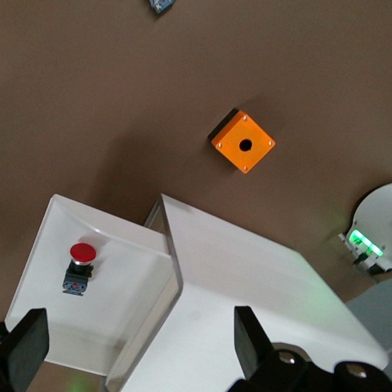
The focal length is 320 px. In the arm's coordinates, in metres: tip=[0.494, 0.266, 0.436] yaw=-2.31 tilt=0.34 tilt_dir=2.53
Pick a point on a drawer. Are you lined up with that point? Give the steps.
Drawer: at (37, 269)
Going straight down, the gripper lands at: (141, 121)
Offset right in the image ≈ -0.176 m
Offset up in the image ≈ -0.203 m
Image right, in the arm's axes = (cos(yaw), sin(yaw)) = (cos(-2.31), sin(-2.31)) = (-0.674, -0.739)
Image up, in the arm's axes = (-sin(yaw), cos(yaw)) = (0.739, -0.674)
Move = offset right × image right + offset up × image up = -0.176 × (-0.674, -0.739) + (-0.203) × (0.739, -0.674) = (-0.031, 0.267) m
New position = tip + move = (0.494, 0.266) + (-0.031, 0.267) = (0.463, 0.533) m
Distance to move = √((-0.031)² + 0.267²) = 0.269 m
Lined up (within 0.02 m)? 0.269 ≥ 0.02, so no
